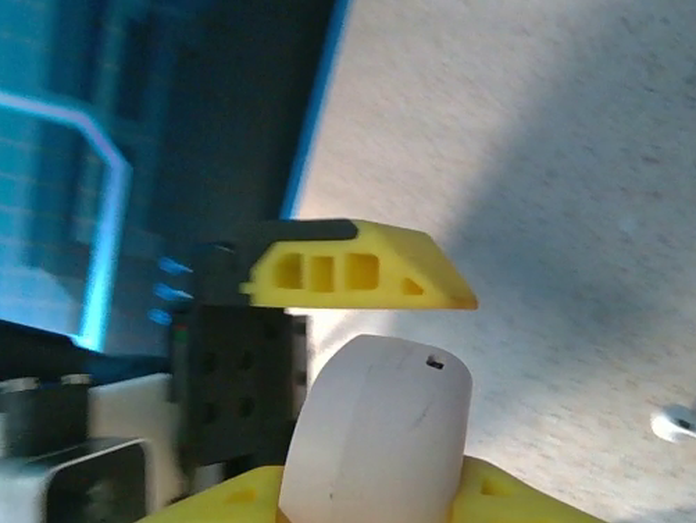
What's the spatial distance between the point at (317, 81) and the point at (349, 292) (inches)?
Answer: approx. 24.2 inches
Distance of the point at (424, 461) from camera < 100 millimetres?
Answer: yep
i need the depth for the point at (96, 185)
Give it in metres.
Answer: approx. 0.652 metres
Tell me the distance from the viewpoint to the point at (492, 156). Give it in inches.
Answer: approx. 14.7 inches
